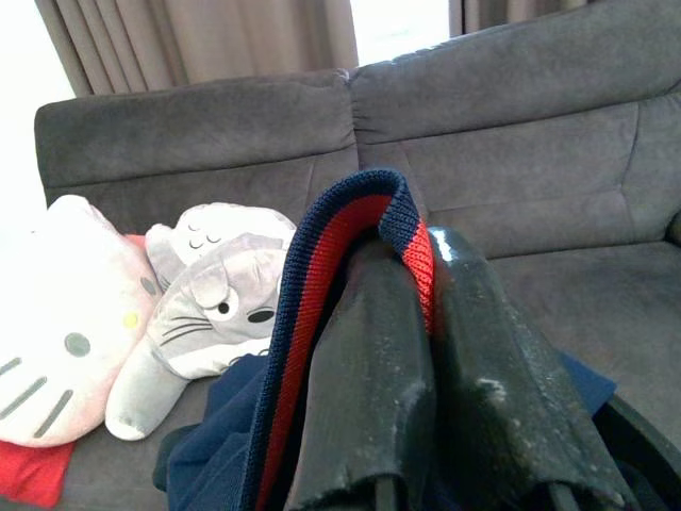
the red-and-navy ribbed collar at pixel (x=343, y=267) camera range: 8.5 cm
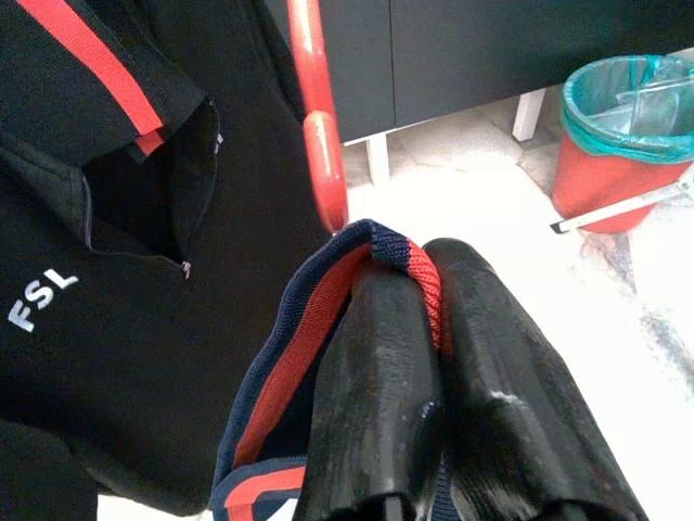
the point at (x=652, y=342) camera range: 77.4 cm
